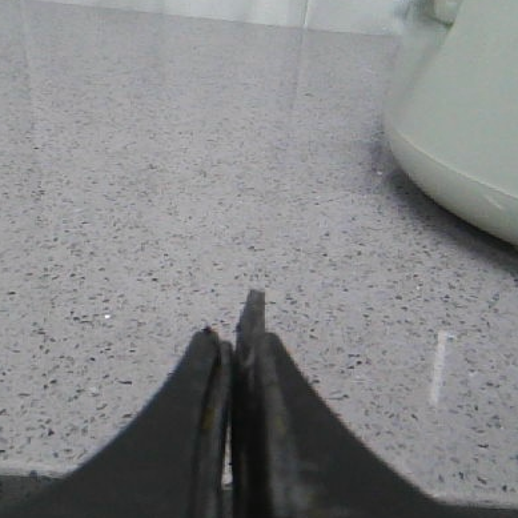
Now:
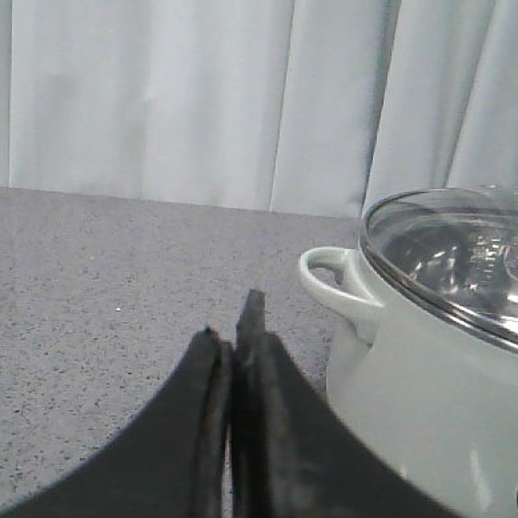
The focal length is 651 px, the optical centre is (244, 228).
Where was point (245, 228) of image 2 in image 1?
[279, 39]
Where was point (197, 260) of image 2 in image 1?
[228, 59]
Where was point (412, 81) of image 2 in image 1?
out of view
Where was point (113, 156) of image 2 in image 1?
out of view
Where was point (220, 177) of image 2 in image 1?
out of view
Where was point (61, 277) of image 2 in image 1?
[79, 64]
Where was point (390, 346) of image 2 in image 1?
[478, 16]
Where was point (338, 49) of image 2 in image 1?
out of view
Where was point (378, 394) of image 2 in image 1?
[458, 85]
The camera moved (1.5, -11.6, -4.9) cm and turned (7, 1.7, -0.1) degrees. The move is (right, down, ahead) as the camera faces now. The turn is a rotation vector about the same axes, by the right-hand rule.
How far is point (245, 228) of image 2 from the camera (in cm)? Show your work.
Same point in image 1: (279, 39)
Lens distortion: small
Without the rotation = (279, 39) rotated by (-7, -1.7, 0.1) degrees = (259, 123)
Shift in y = 123 - 228 = -105 px
Pixels from centre = 123 - 228 = -105 px
Depth = (focal length * move down - pixels from centre * move ahead) / shift = (651 * (-11.6) - (-105) * (-4.9)) / (-105) = (-7551.6 - 514.5) / (-105) = -8066.1 / (-105) = 76.8 cm
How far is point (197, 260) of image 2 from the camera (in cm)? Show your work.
Same point in image 1: (228, 59)
Lens distortion: small
Without the rotation = (228, 59) rotated by (-7, -1.7, 0.1) degrees = (209, 142)
Shift in y = 142 - 260 = -118 px
Pixels from centre = 142 - 228 = -86 px
Depth = (focal length * move down - pixels from centre * move ahead) / shift = (651 * (-11.6) - (-86) * (-4.9)) / (-118) = (-7551.6 - 421.4) / (-118) = -7973 / (-118) = 67.6 cm
